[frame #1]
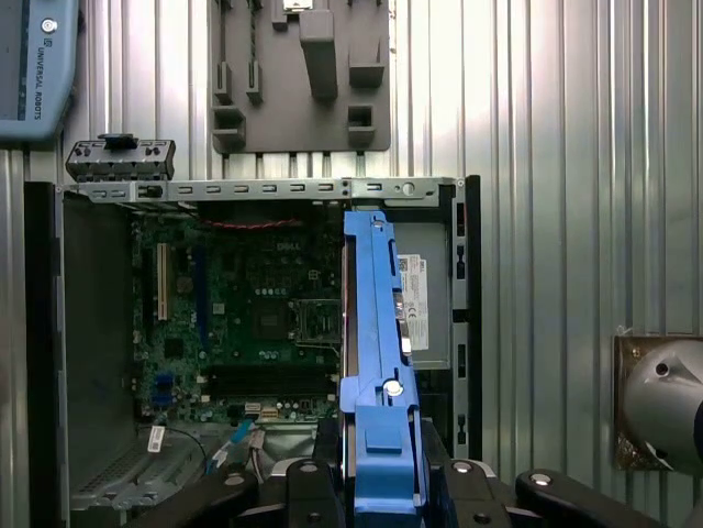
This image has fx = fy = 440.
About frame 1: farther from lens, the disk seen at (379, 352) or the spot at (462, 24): The spot at (462, 24)
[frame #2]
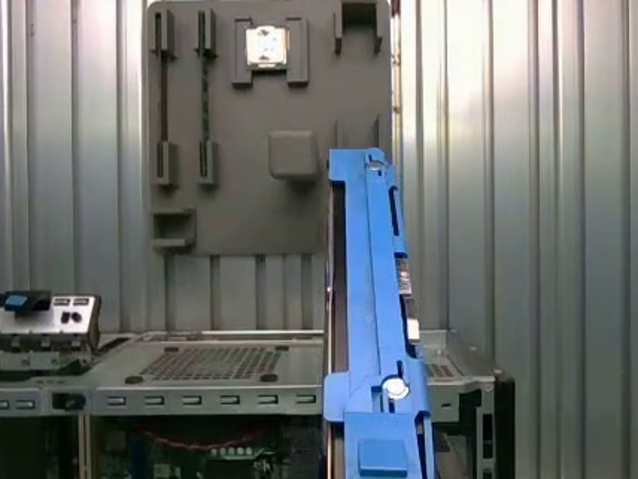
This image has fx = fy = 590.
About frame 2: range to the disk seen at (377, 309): 164 mm
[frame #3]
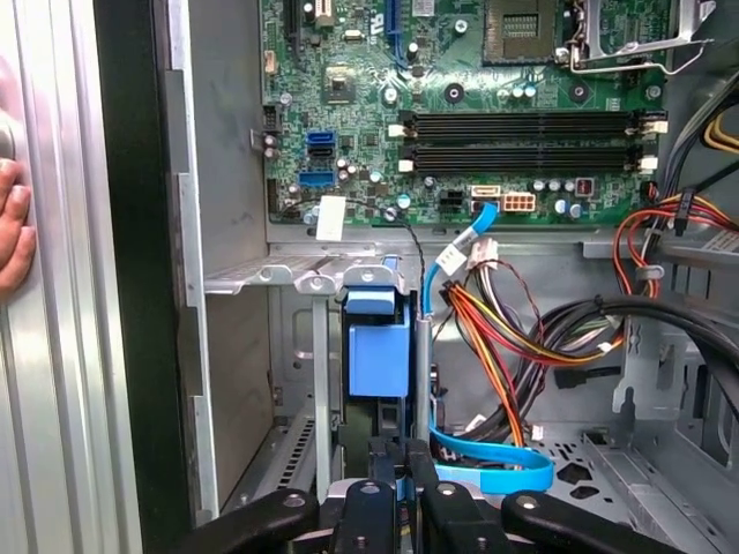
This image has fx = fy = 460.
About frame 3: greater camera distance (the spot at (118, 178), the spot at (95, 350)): The spot at (95, 350)
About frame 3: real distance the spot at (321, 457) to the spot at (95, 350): 259 mm
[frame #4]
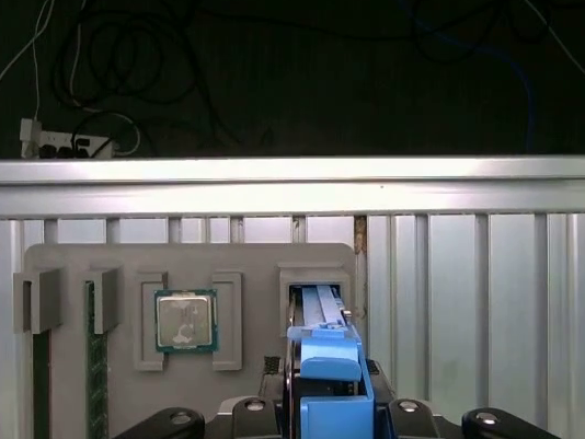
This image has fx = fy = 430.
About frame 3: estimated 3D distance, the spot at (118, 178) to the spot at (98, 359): 259 mm
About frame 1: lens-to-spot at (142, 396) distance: 496 mm
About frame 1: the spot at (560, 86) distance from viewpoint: 515 mm
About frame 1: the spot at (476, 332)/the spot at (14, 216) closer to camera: The spot at (476, 332)
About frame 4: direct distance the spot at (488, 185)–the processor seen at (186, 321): 211 mm
